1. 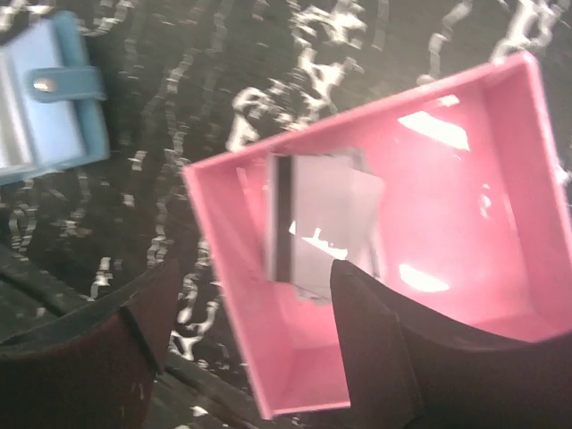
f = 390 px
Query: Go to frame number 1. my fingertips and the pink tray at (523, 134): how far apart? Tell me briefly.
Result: The fingertips are 0.15 meters from the pink tray at (523, 134).
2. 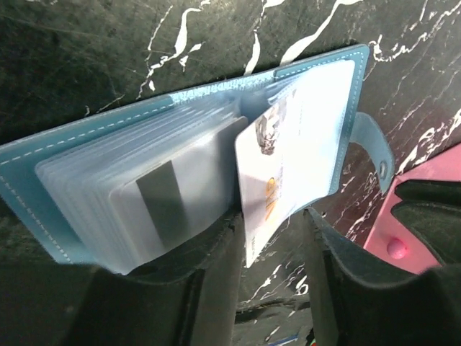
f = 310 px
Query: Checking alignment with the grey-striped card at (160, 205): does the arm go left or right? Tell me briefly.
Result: That's left.
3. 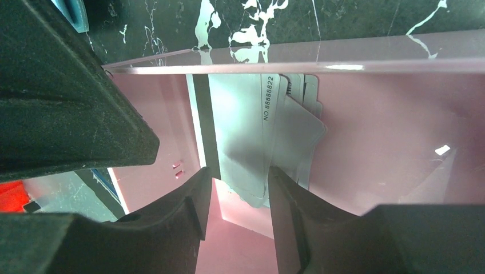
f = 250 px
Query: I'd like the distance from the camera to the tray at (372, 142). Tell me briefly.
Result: About 0.12 meters from the camera.
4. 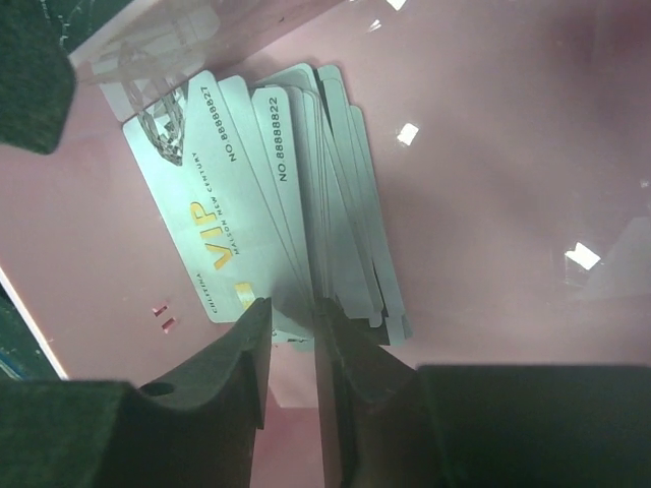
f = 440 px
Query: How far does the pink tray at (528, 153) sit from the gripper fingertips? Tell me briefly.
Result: I'd put it at 0.09 meters.
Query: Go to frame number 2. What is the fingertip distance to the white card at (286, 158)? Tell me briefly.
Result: Close to 0.03 meters.
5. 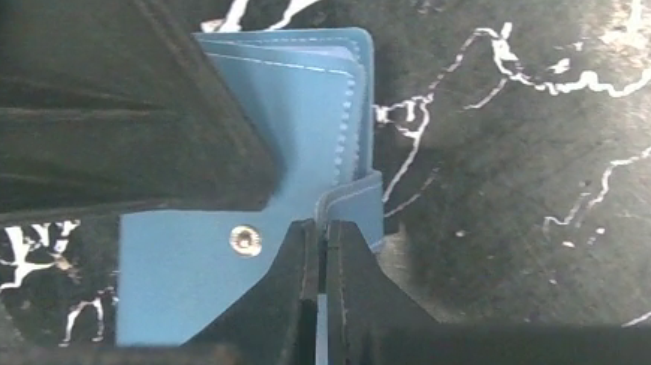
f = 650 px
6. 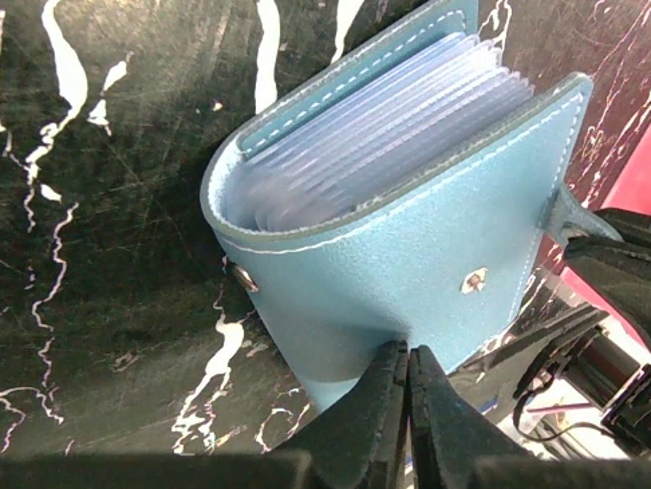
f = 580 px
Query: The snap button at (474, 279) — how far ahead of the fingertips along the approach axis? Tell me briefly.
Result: Looks like 0.01 meters.
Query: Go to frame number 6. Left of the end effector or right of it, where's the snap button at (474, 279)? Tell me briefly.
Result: Confirmed: right.
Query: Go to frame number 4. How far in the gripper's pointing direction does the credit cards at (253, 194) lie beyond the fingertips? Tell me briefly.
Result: 0.03 meters along the approach axis.
